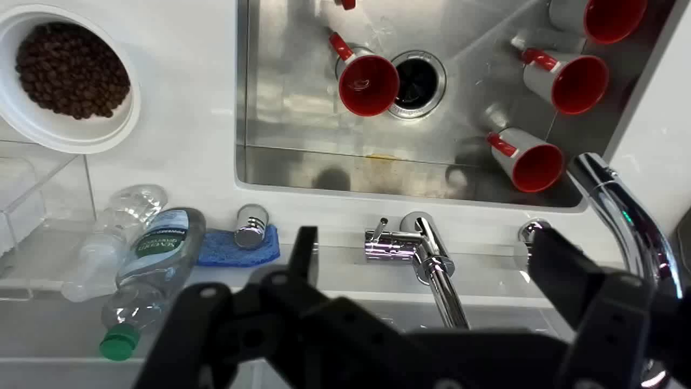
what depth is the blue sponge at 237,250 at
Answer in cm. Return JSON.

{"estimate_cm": 54.4}

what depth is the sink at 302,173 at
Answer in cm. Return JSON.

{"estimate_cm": 64.5}

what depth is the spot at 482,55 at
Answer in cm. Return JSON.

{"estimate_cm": 68.0}

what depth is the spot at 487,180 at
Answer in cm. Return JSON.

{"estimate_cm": 73.3}

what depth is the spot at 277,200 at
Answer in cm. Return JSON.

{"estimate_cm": 57.6}

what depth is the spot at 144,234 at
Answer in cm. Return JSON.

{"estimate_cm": 51.3}

